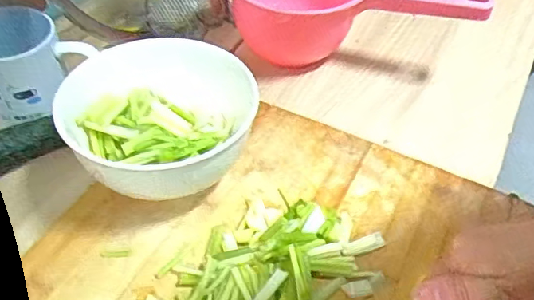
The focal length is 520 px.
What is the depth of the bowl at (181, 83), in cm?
42.8
